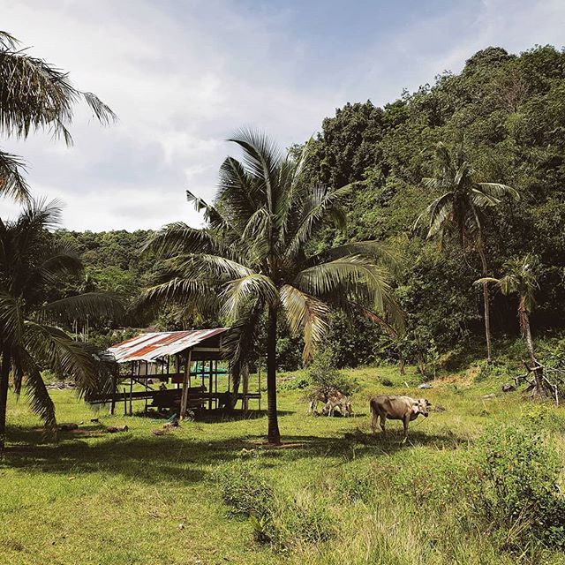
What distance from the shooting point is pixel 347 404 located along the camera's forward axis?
57.5 feet

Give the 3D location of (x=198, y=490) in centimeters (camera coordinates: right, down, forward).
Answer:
(-134, 330, 773)

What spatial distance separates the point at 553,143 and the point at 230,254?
23284 mm

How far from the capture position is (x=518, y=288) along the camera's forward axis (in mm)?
19156

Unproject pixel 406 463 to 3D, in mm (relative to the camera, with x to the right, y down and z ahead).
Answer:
(2100, 3057, 8258)

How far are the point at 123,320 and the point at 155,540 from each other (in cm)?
673

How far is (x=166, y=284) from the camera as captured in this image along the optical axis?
1113cm

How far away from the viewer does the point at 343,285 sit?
35.6ft

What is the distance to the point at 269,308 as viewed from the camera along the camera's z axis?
1152cm

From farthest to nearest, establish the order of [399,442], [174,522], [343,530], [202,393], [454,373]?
1. [454,373]
2. [202,393]
3. [399,442]
4. [174,522]
5. [343,530]

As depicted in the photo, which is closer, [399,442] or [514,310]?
[399,442]

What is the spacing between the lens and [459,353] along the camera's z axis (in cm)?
2752

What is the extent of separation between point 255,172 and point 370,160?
31.2m

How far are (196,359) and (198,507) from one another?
39.6 ft

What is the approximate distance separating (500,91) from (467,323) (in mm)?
16117

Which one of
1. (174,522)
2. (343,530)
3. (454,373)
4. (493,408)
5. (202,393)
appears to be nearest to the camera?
(343,530)

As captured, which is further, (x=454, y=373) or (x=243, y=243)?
(x=454, y=373)

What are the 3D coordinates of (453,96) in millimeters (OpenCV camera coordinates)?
(13168, -14325, 37594)

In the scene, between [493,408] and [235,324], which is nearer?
[235,324]

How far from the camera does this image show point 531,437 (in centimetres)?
600

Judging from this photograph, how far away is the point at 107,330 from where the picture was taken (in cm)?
4488

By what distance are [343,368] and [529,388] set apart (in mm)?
16963

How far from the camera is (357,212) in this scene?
3844 centimetres
